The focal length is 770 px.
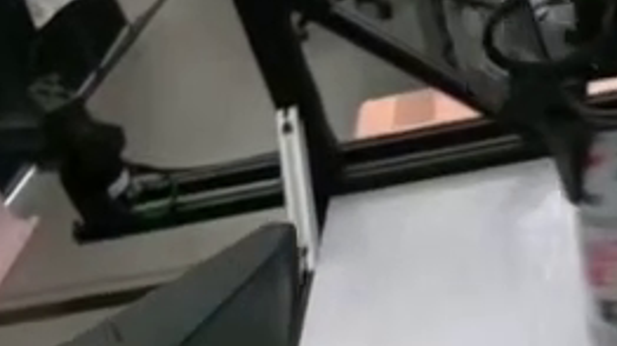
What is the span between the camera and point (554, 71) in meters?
0.398

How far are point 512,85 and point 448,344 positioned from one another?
0.786 feet

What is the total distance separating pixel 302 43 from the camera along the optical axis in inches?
28.94

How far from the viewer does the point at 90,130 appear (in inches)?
32.15

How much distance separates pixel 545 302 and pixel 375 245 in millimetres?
180

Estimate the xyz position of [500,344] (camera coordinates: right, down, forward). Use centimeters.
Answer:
(14.1, 12.6, 55.6)

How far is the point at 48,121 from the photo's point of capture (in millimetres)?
776

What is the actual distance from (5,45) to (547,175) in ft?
1.641

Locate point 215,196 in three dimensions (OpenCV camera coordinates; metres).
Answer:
(-0.094, 0.024, 0.848)

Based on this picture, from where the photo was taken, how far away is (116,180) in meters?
0.859

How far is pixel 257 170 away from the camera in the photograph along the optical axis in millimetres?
862

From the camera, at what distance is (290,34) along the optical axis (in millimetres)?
706

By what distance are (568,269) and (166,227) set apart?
444 millimetres

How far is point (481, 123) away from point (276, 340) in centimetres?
71.0

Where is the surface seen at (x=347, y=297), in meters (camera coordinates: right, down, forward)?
(0.035, 0.105, 0.659)

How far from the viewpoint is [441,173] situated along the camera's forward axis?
763mm

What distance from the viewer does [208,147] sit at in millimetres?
2906
